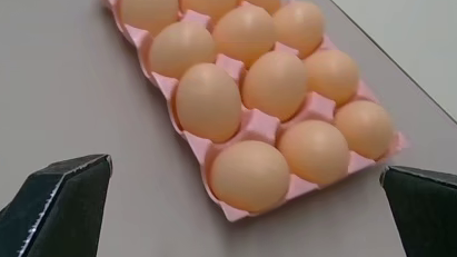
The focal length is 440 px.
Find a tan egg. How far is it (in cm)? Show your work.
Position in the image: (363, 120)
Opposite edges: (351, 102), (384, 154)
Apparent span = √((384 - 351)² + (154 - 102)²) = 62 px
Actual span ≈ 3.8 cm
Depth = focal length · actual span / apparent span = 440 · 3.8 / 62 = 27.0 cm
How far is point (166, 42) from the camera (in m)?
0.27
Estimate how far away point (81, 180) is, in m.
0.08
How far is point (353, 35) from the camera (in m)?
0.39
